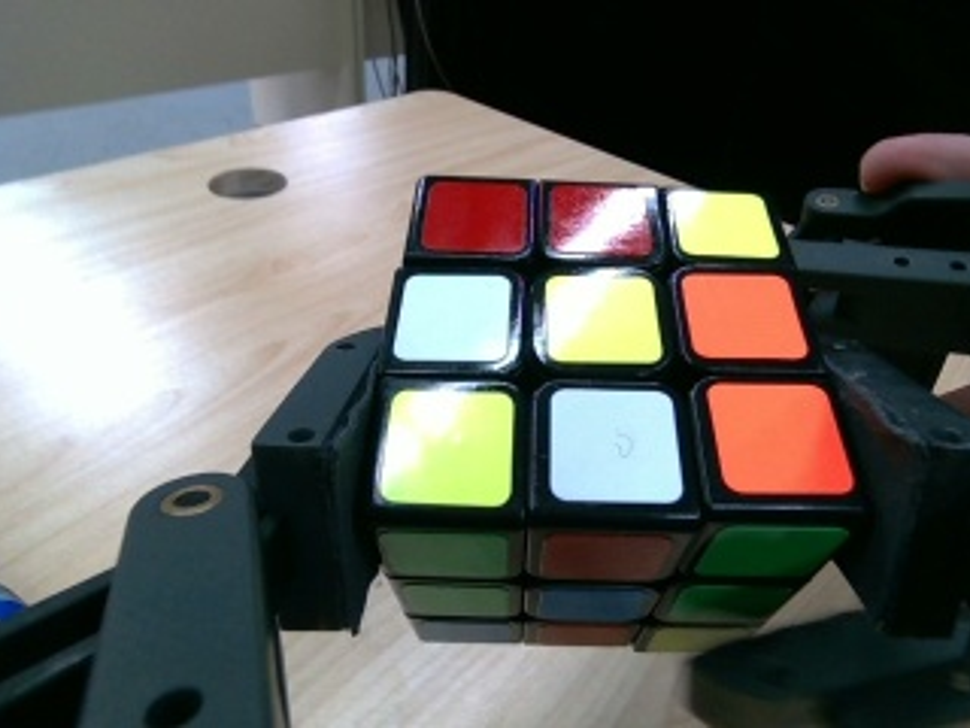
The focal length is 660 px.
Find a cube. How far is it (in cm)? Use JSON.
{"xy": [604, 316], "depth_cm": 8.3}
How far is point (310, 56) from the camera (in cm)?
171.5
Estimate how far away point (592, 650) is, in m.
0.203
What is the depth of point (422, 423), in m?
0.077
